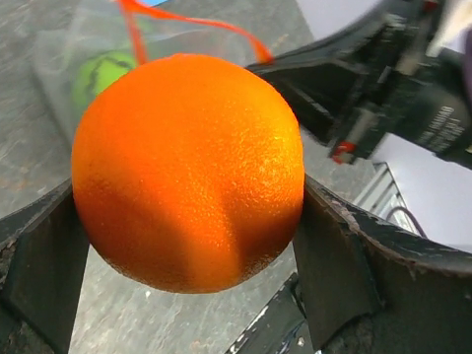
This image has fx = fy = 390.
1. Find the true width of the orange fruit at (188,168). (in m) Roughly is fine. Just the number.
0.07
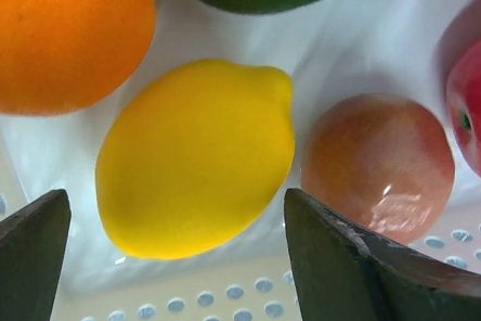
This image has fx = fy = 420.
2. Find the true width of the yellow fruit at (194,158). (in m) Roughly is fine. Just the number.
0.07
